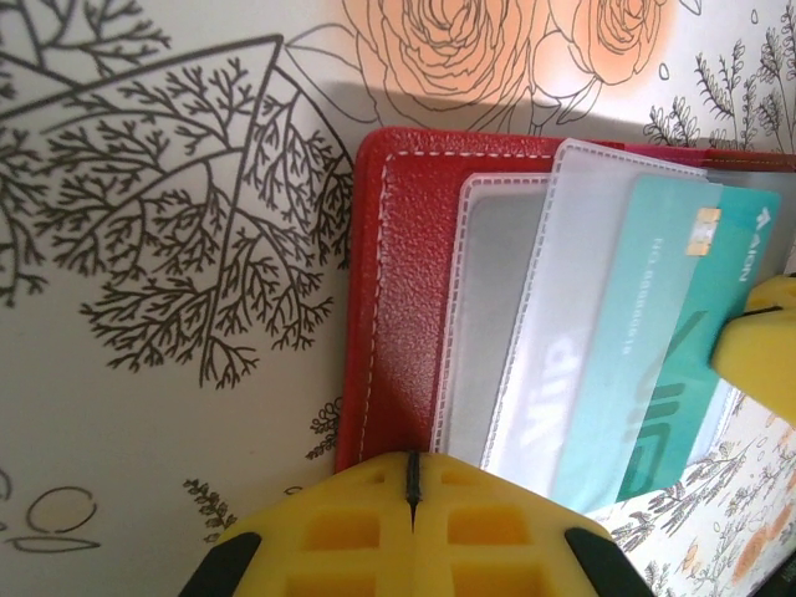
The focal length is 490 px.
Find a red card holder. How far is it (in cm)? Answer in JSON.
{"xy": [411, 173], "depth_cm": 6.8}
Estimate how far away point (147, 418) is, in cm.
6.6
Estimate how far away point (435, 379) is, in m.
0.08
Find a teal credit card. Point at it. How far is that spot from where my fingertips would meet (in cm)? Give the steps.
Where the fingertips would meet: pixel (411, 476), depth ~ 9.4 cm
Teal credit card: pixel (723, 280), depth ~ 11.9 cm
Ahead = object depth - fingertip depth = 11.9 - 9.4 = 2.5 cm
Right of the fingertips ~ 7.8 cm
Down from the fingertips ~ -3.9 cm
Total distance = sqrt(ahead**2 + right**2 + down**2) = sqrt(2.5**2 + 7.8**2 + (-3.9)**2) = 9.1 cm
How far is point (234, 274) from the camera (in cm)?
6.7
